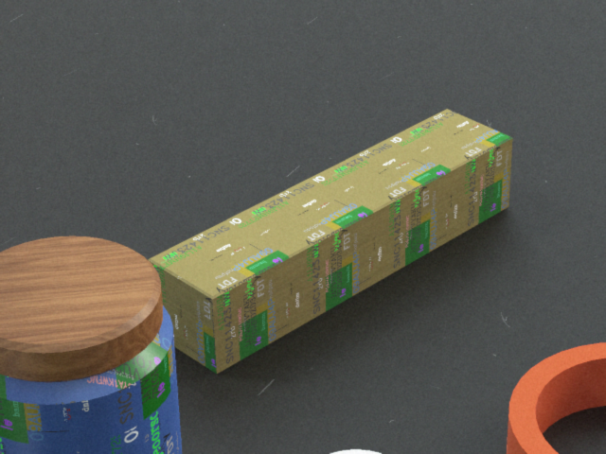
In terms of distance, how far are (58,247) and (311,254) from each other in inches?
6.33

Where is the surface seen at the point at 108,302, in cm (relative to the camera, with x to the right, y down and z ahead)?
(-6.3, 2.4, 53.6)

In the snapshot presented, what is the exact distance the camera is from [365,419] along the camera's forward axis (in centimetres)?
66.0

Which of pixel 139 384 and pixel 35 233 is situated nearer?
pixel 139 384

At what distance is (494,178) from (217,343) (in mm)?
173

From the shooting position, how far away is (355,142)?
851 millimetres

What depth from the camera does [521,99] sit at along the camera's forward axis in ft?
2.911

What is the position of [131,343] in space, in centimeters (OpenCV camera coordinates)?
(-5.5, 3.7, 52.9)

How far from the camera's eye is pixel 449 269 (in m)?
0.750

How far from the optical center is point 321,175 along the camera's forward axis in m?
0.746

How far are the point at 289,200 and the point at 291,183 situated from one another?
9.0 centimetres

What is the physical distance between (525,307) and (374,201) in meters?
0.080

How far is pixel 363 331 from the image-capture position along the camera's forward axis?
71.1 centimetres

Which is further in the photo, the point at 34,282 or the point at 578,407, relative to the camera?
the point at 578,407

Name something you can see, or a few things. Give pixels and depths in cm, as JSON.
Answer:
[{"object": "box", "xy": [330, 236], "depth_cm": 70.5}]

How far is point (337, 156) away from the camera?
2.752 ft

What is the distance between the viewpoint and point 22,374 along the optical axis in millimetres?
523

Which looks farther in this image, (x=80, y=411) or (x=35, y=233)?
(x=35, y=233)
